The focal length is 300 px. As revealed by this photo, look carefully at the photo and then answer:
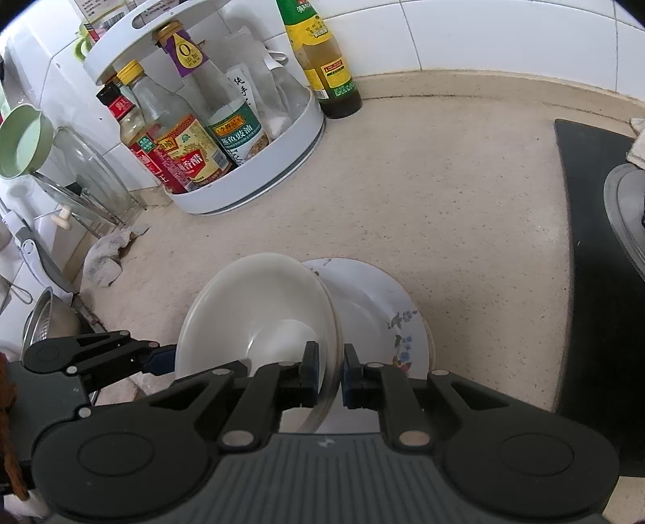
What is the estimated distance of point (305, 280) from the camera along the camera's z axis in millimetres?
147

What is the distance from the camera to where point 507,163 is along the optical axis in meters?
0.27

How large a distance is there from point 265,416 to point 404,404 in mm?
34

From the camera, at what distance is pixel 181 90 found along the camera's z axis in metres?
0.30

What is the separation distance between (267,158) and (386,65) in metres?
0.27

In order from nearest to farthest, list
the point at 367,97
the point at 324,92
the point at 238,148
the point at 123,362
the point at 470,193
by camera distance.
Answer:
the point at 123,362 → the point at 470,193 → the point at 238,148 → the point at 324,92 → the point at 367,97

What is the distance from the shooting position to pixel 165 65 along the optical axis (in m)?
0.37

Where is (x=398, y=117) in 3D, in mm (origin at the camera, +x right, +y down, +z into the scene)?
(109, -242, 394)

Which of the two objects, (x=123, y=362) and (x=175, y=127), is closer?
(x=123, y=362)

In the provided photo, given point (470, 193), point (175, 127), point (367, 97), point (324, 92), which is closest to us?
point (470, 193)

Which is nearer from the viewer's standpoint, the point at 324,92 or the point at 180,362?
the point at 180,362

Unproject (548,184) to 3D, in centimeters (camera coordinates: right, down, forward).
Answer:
(23.4, -10.0, 23.9)

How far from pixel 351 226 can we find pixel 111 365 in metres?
0.25

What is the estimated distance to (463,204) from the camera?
0.27m

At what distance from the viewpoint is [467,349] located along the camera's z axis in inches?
7.87

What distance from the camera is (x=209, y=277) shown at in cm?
35.6

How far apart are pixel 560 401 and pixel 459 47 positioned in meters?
0.46

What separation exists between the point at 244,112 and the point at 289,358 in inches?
12.53

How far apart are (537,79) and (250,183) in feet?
1.47

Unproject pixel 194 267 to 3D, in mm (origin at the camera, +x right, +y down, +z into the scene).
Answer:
(-177, -16, 381)

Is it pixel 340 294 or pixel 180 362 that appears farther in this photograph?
pixel 340 294

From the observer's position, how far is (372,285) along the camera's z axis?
22.3 cm

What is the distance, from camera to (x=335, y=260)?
9.72 inches
